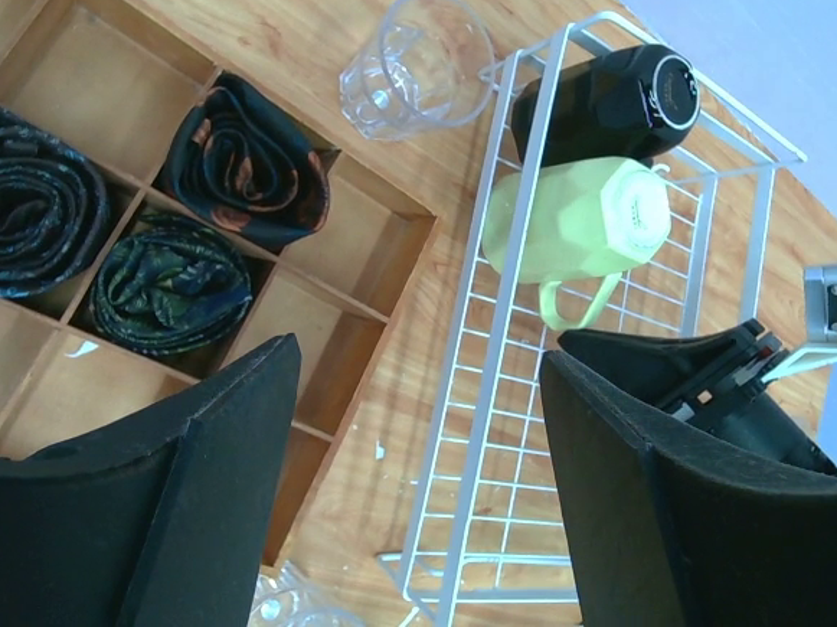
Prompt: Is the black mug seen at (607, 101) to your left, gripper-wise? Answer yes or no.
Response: no

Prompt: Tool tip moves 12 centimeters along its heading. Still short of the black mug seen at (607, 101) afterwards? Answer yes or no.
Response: yes

